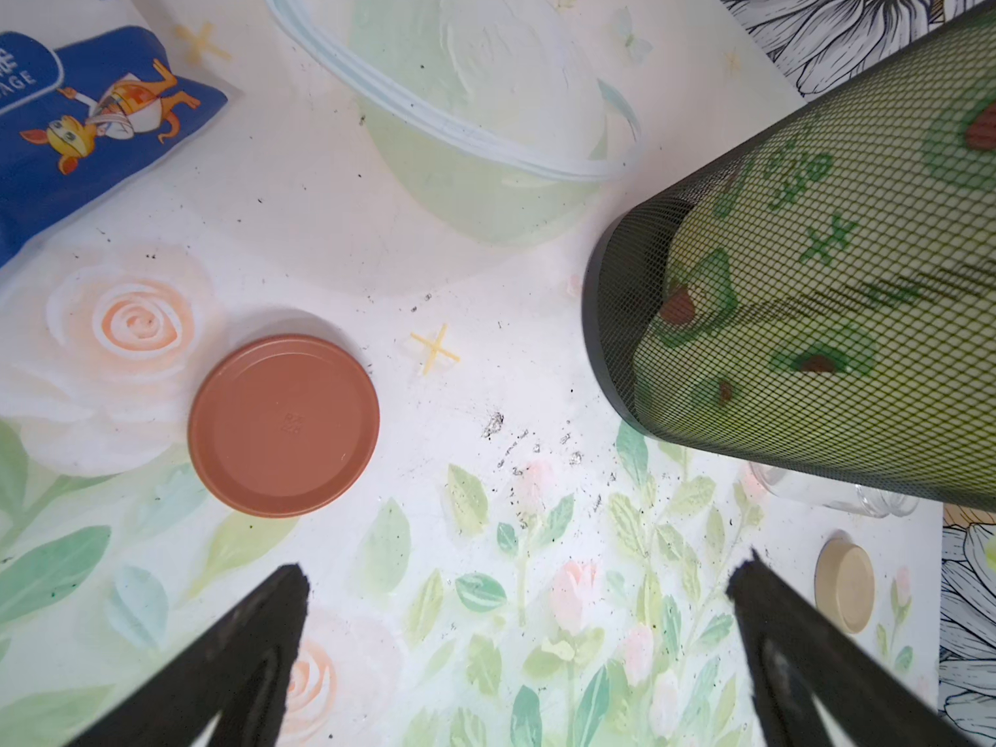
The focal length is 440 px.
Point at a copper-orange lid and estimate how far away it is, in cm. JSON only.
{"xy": [285, 410], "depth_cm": 20.6}
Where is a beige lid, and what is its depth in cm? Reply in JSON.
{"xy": [842, 574], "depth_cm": 44.6}
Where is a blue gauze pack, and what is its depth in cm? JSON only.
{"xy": [53, 102], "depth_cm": 16.0}
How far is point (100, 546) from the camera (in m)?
0.182
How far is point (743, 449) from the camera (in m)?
0.265
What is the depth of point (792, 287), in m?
0.191
